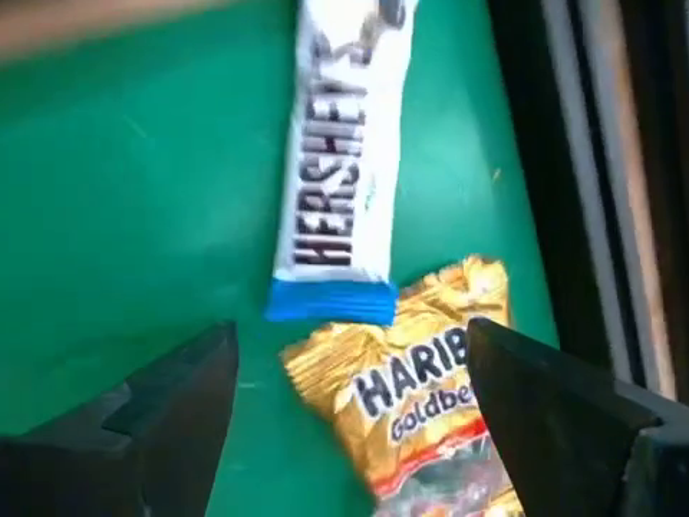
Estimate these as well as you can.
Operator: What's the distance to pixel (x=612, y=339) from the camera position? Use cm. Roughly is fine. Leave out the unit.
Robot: 15
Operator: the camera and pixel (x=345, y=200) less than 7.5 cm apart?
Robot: no
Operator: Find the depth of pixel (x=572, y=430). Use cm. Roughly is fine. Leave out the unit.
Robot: 7
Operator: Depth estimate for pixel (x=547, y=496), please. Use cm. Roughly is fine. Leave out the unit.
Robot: 8
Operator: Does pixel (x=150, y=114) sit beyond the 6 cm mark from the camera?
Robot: yes
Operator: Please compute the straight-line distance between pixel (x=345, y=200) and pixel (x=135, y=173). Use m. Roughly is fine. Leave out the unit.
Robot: 0.05
